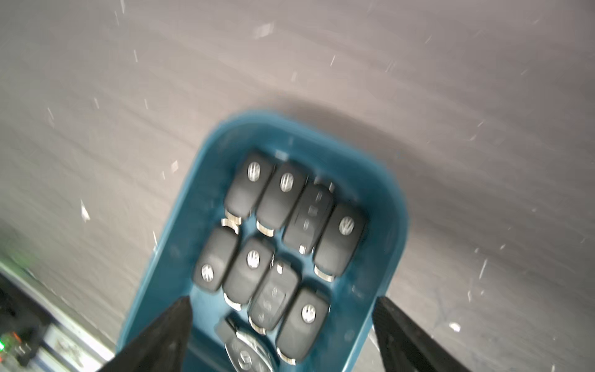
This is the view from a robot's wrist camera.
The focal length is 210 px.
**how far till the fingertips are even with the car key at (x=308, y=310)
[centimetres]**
about 6.3 cm

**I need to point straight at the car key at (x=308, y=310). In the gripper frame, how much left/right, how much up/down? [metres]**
right by 0.017 m / down by 0.094 m

